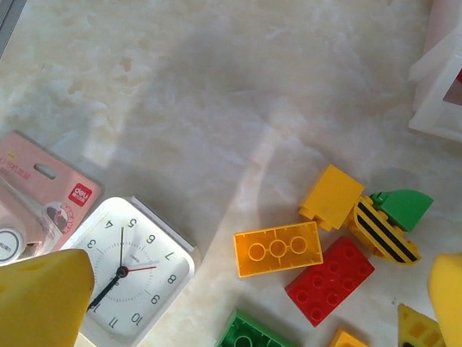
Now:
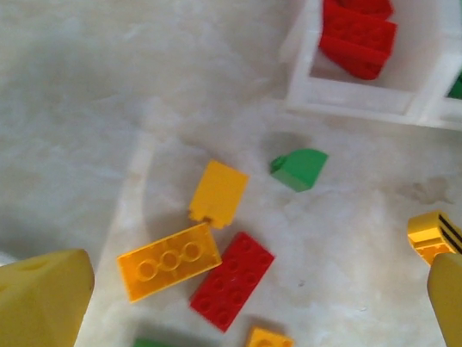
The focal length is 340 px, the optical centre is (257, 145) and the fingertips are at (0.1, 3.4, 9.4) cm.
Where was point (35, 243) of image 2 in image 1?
[169, 207]
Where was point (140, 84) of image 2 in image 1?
[273, 83]
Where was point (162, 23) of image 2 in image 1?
[300, 28]
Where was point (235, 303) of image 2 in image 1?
[329, 303]
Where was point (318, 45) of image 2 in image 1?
[460, 70]
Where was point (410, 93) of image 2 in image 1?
out of view
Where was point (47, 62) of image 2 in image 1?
[199, 53]
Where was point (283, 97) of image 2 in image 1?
[408, 116]
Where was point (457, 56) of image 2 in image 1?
out of view
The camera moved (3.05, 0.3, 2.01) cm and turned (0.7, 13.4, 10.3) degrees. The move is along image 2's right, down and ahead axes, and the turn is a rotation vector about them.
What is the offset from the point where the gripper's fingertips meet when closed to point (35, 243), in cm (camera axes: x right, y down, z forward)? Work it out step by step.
In image 1: (169, 207)
Lens distortion: small
Corrected for the turn = (169, 207) rotated by (-0.7, -13.4, -10.3) degrees = (92, 241)
Disparity in x = 92 - 35 = 57 px
Pixels from centre = 92 - 257 = -165 px
Depth = (focal length * move right - pixels from centre * move ahead) / disparity = (340 * 3.05 - (-165) * 2.01) / 57 = (1037 - (-331.65)) / 57 = 1368.65 / 57 = 24.0 cm
Right of the camera: about -15.9 cm
Down from the camera: about 7.0 cm
From the fingertips = (right, down, depth) - fingertips = (-15.9, 7.0, 24.0) - (0.1, 3.4, 9.4) = (-16.0, 3.6, 14.6) cm
If I closed now, would that point be between the fingertips? no
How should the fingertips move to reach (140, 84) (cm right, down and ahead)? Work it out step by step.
In image 1: (273, 83)
Lens distortion: small
Corrected for the turn = (273, 83) rotated by (-0.7, -13.4, -10.3) degrees = (182, 91)
Disparity in x = 182 - 140 = 42 px
Pixels from centre = 182 - 257 = -75 px
Depth = (focal length * move right - pixels from centre * move ahead) / disparity = (340 * 3.05 - (-75) * 2.01) / 42 = (1037 - (-150.75)) / 42 = 1187.75 / 42 = 28.3 cm
Right of the camera = (x - centre x) * depth / focal length = (140 - 257) * 28.3 / 340 = -9.7 cm
Down from the camera = (y - centre y) * depth / focal length = (84 - 145) * 28.3 / 340 = -5.1 cm
From the fingertips = (right, down, depth) - fingertips = (-9.7, -5.1, 28.3) - (0.1, 3.4, 9.4) = (-9.8, -8.5, 18.9) cm
If I closed now, would that point be between the fingertips? no
